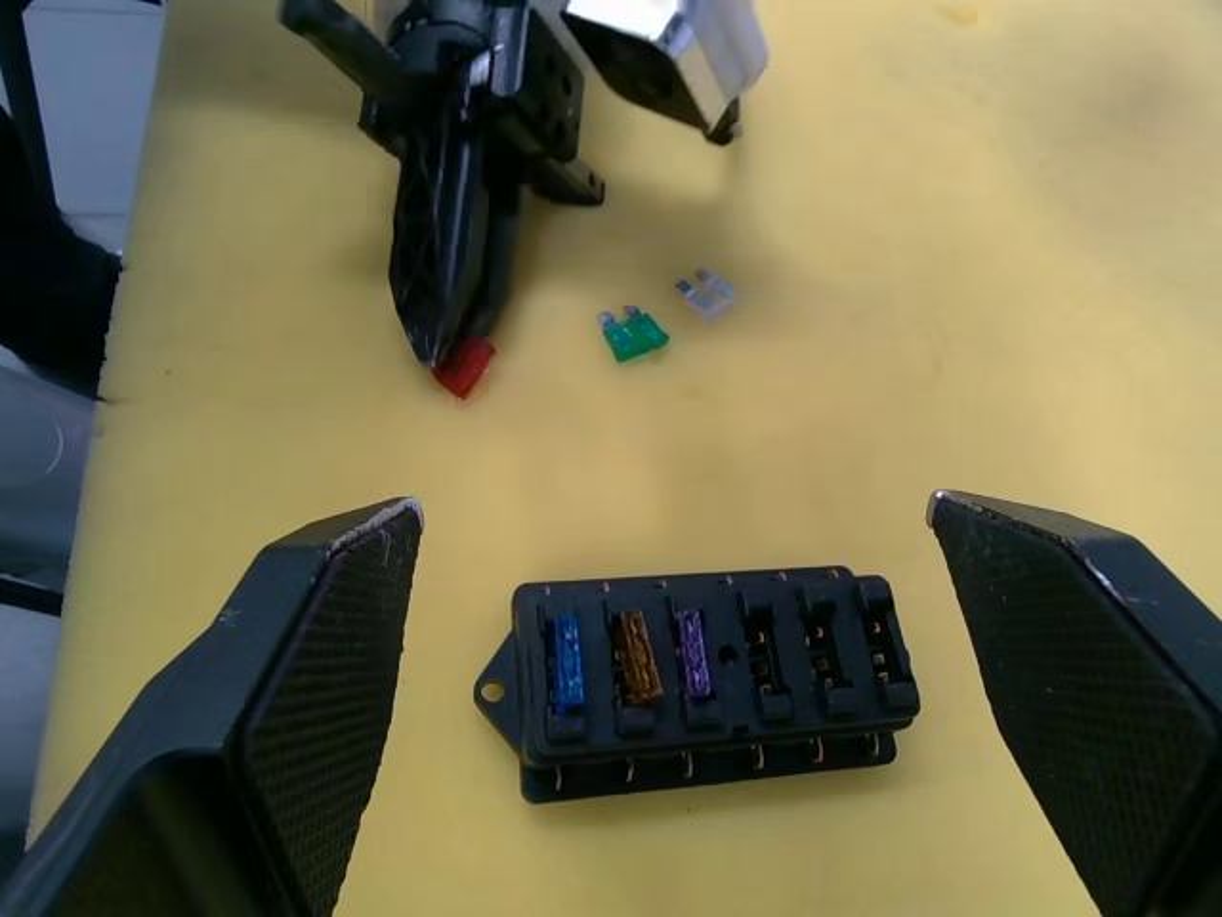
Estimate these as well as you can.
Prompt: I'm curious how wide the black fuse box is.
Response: roughly 4.9 cm

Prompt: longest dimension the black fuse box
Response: roughly 10.3 cm

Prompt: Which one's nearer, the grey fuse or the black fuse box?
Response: the black fuse box

